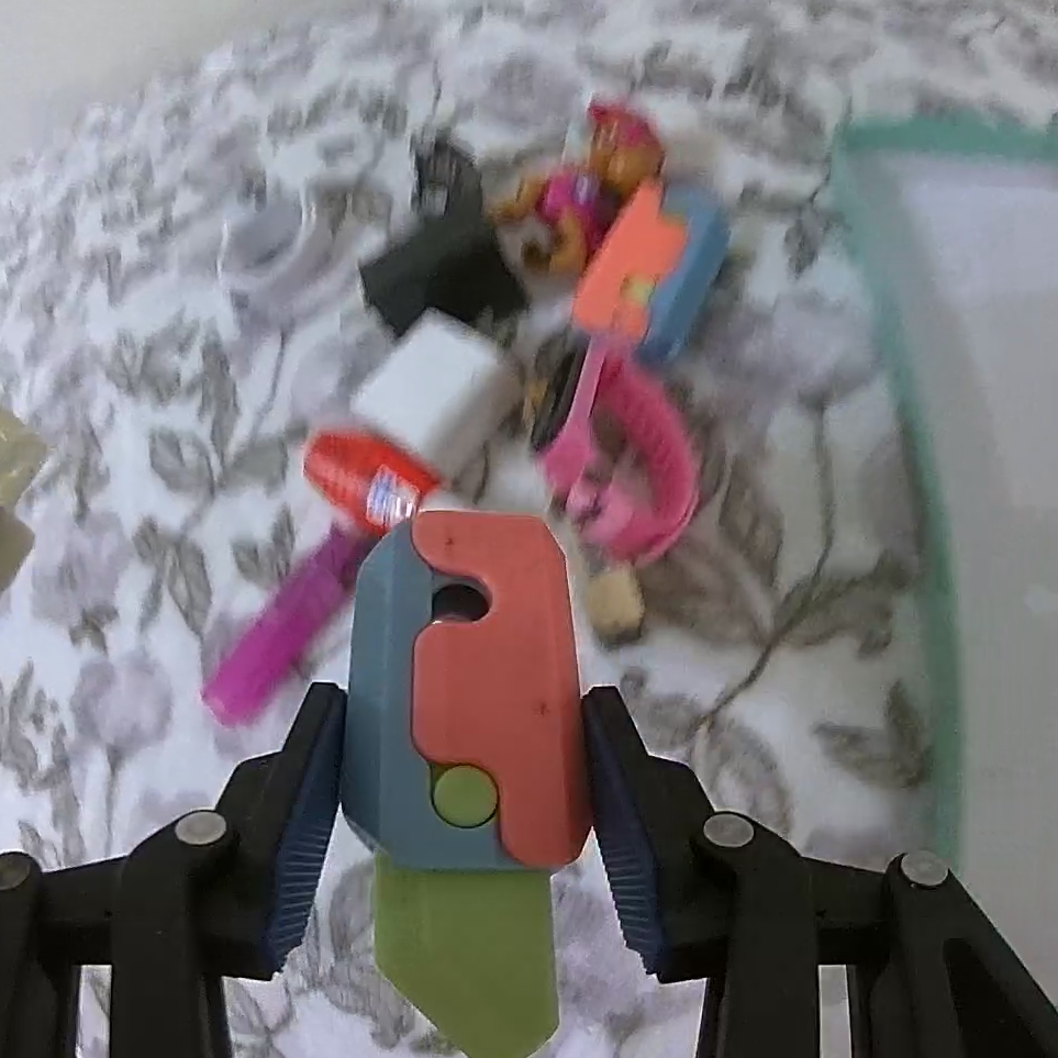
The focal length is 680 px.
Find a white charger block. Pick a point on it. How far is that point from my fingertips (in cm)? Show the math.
Where the fingertips would meet: at (462, 710), depth: about 12.9 cm
White charger block: at (446, 387), depth: about 22.0 cm
Ahead = object depth - fingertip depth = 22.0 - 12.9 = 9.1 cm
Right of the fingertips: about -0.4 cm
Down from the fingertips: about -8.1 cm
Total distance = sqrt(ahead^2 + right^2 + down^2) = sqrt(9.1^2 + (-0.4)^2 + (-8.1)^2) = 12.2 cm
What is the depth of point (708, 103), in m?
0.255
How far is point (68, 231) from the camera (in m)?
0.447
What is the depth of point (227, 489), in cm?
27.1
